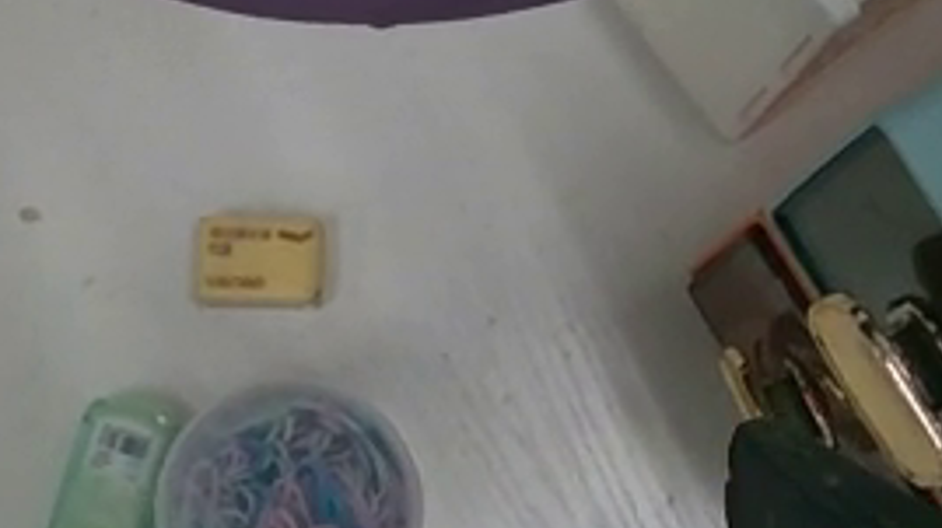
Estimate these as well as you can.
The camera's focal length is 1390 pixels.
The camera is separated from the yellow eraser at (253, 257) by 14 inches.
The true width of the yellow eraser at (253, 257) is 1 inch.
